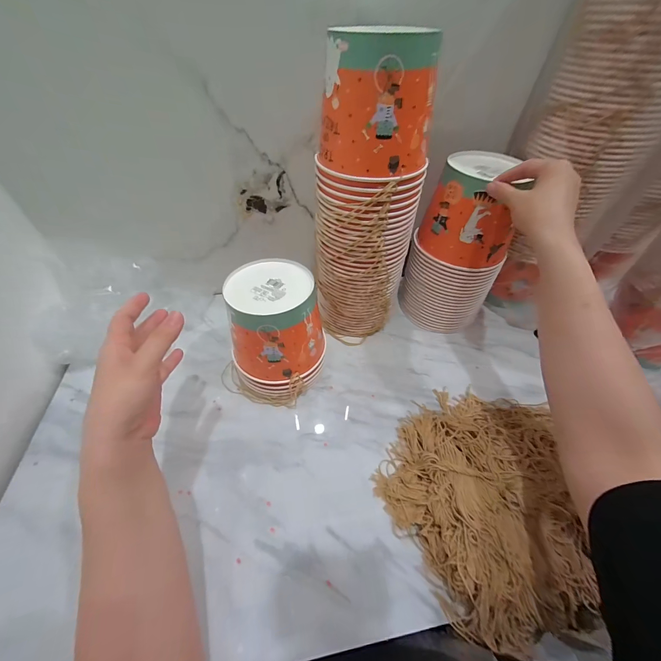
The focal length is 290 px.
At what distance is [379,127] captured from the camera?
343 mm

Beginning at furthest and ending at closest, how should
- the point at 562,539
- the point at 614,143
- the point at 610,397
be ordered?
the point at 614,143
the point at 562,539
the point at 610,397

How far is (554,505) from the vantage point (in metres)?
0.357

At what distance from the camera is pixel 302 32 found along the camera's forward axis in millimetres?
398

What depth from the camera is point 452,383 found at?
52.3 cm

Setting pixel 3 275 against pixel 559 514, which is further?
pixel 3 275

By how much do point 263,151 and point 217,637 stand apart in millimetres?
644

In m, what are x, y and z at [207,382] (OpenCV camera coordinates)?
(-0.218, 0.092, 0.518)

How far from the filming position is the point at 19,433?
0.436 meters

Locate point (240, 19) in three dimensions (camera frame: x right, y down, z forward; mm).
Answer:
(-116, -401, 378)

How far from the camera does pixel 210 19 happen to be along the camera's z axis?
36.8cm

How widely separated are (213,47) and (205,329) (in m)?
0.439

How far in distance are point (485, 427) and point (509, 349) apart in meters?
0.218

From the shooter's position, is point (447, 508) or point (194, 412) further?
point (194, 412)

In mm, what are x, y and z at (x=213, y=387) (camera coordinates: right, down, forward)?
(-205, 100, 511)

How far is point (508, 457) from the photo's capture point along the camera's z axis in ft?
1.283

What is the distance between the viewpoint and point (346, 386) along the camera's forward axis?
1.690ft

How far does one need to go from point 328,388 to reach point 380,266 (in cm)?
22.4

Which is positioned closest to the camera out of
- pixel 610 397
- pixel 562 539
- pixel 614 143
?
pixel 610 397

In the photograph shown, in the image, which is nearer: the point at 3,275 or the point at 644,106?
the point at 644,106

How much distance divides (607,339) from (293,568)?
428mm

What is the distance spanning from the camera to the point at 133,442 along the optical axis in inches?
9.69

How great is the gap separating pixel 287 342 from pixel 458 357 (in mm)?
342
